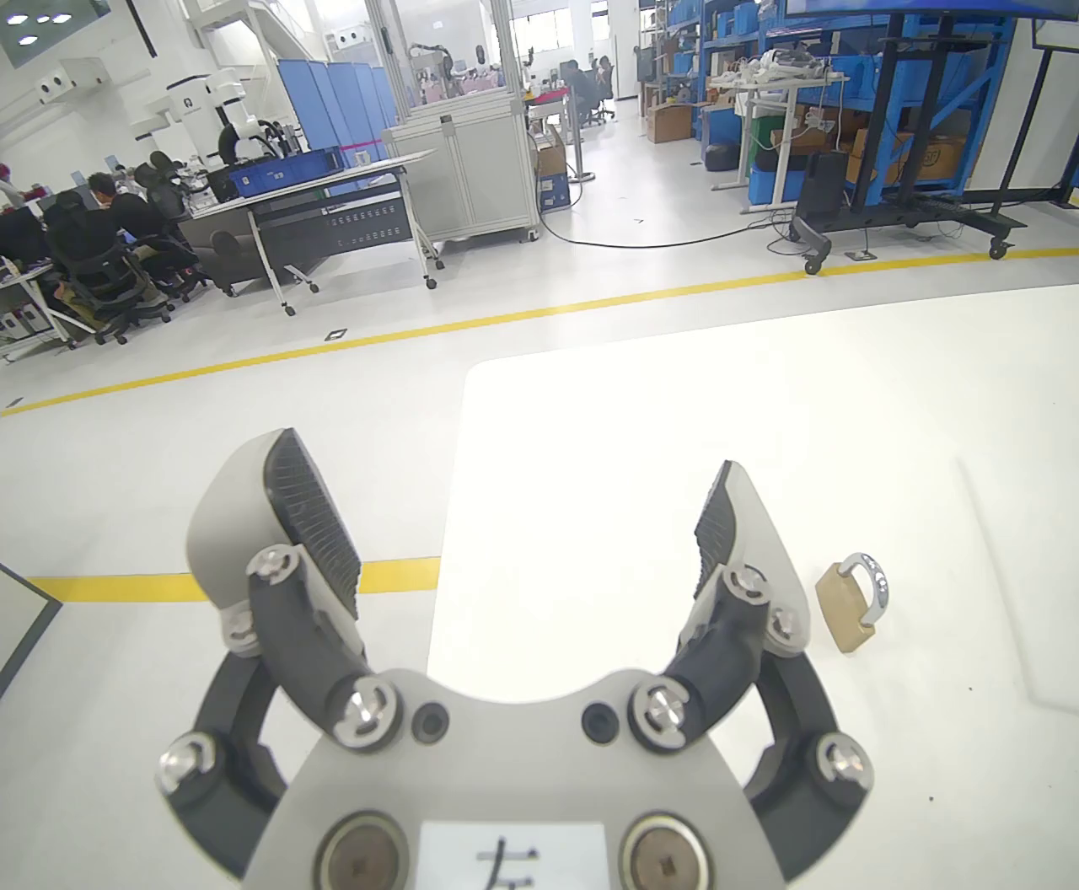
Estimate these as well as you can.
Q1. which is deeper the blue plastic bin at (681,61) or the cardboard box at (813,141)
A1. blue plastic bin

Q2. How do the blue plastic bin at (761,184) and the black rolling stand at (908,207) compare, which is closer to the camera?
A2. black rolling stand

